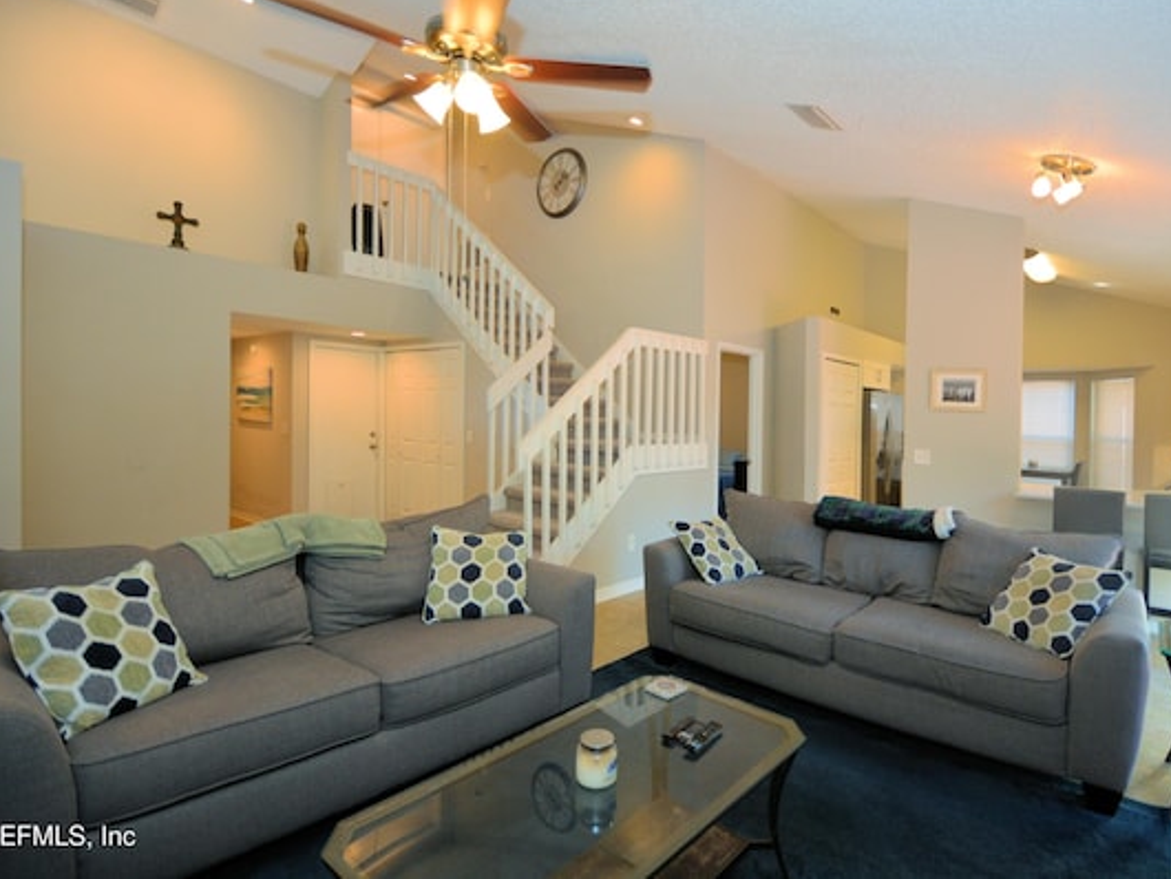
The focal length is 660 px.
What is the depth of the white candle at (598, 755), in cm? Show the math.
Edge pixels: (595, 727), (595, 791)
Actual size ~ 17.8 cm
Apparent size = 791 - 727 = 64 px
Depth = focal length * actual size / apparent size = 660 * 17.8 / 64 = 183.6 cm
